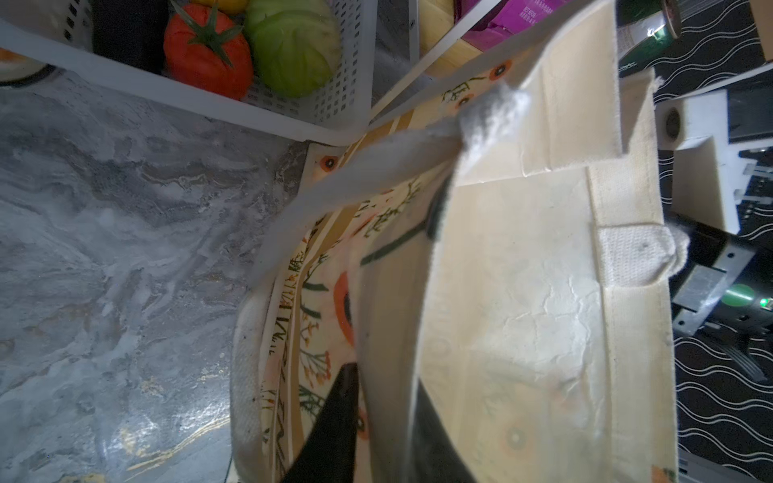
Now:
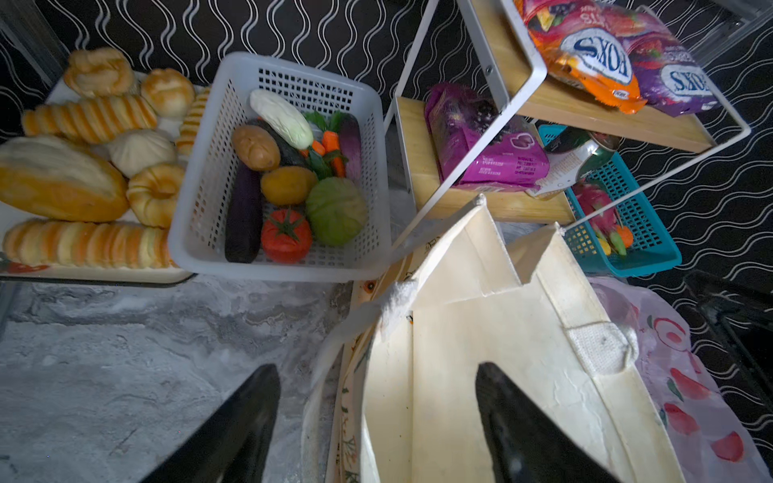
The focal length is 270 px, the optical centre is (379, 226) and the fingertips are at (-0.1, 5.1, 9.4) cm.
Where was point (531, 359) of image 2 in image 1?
[530, 260]
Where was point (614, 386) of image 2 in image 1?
[628, 300]
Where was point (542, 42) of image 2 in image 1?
out of view
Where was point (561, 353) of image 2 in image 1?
[575, 256]
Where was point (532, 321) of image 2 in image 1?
[549, 215]
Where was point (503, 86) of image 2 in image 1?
out of view
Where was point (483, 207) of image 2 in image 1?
[605, 5]
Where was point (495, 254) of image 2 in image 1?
[588, 101]
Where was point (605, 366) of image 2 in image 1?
[629, 277]
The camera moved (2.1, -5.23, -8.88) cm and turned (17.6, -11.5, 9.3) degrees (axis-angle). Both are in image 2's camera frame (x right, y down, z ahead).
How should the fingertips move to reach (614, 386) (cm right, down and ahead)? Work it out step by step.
Match in image 1: (628, 300)
Lens distortion: small
Without the rotation = (628, 300) rotated by (-17.6, 11.5, -9.3) degrees = (828, 370)
Disparity in x = 828 − 614 = 214 px
Pixels from centre = 828 − 379 = 449 px
Depth = (focal length × move right − pixels from centre × move ahead) ÷ disparity = (270 × 2.1 − 449 × (-8.88)) ÷ 214 = (567 − (-3987.12)) ÷ 214 = 4554.12 ÷ 214 = 21.3 cm
Right of the camera ≈ 18.5 cm
Down from the camera ≈ 11.8 cm
From the fingertips = (right, down, depth) − fingertips = (18.5, 11.8, 21.3) − (-0.1, 5.1, 9.4) = (18.6, 6.7, 11.9) cm
If I closed now, would that point be between the fingertips? no
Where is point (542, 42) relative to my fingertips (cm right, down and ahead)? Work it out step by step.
Match in image 1: out of view, so can't triangulate
Depth ≈ 22.0 cm
Right of the camera ≈ 13.3 cm
Down from the camera ≈ -14.0 cm
From the fingertips = (right, down, depth) − fingertips = (13.3, -14.0, 22.0) − (-0.1, 5.1, 9.4) = (13.4, -19.1, 12.6) cm
If I closed now, would that point be between the fingertips? no
